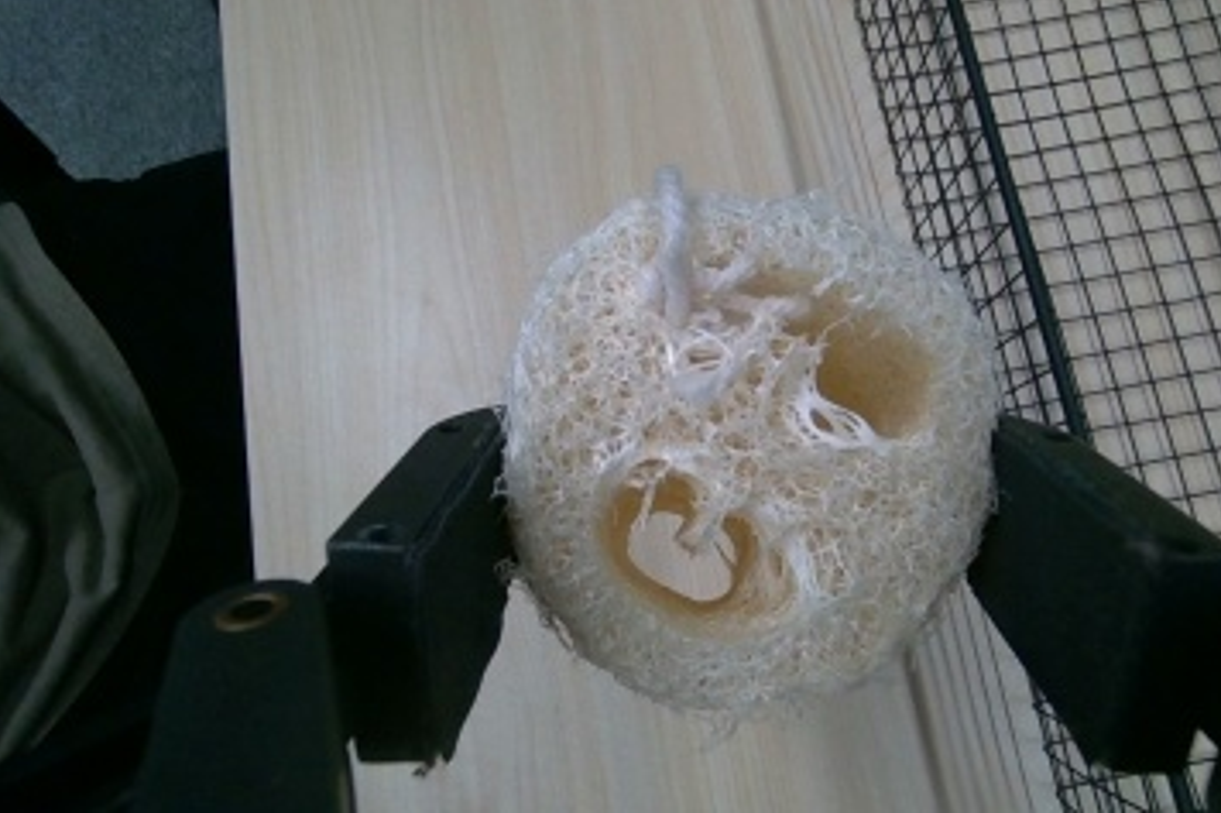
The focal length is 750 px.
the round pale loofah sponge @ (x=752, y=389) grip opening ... 5.1 centimeters
